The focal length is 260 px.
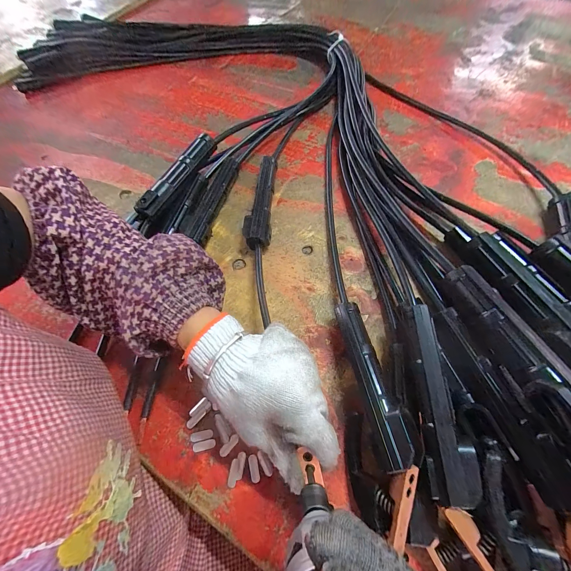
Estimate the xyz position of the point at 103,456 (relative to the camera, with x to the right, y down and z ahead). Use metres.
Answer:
(-0.134, 0.127, 0.194)

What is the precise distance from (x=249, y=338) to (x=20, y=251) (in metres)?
0.204

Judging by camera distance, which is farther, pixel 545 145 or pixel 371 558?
pixel 545 145

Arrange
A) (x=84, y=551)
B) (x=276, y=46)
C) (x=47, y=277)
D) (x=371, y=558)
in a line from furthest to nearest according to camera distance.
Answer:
1. (x=276, y=46)
2. (x=47, y=277)
3. (x=84, y=551)
4. (x=371, y=558)

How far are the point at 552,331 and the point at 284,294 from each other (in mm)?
268

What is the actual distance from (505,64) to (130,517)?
908 mm

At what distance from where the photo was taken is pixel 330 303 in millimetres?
325

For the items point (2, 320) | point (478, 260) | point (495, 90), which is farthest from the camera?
point (495, 90)

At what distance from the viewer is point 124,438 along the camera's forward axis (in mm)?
226

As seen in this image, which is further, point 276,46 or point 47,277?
point 276,46

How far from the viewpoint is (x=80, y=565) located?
0.544ft

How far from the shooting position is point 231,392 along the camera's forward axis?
19.5 centimetres

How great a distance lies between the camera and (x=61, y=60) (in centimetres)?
60.5

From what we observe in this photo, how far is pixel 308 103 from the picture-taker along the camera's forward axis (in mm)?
474

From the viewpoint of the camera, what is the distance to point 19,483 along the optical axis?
0.138 metres

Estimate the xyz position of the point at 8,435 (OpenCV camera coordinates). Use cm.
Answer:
(-15.9, 8.6, 15.1)

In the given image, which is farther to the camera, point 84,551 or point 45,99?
point 45,99

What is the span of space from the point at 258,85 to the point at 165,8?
1.400 ft

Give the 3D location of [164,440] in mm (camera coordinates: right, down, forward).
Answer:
(-124, 158, 267)

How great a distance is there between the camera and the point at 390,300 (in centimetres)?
31.8

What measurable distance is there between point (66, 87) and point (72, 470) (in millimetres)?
791

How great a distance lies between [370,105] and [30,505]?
2.030 feet

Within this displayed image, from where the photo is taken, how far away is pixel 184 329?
220 mm
